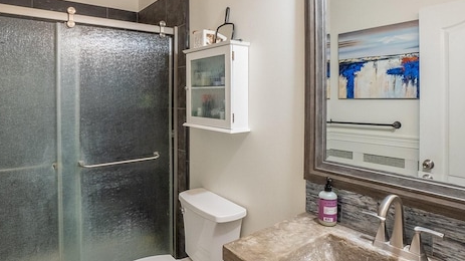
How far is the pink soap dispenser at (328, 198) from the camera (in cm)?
103.3
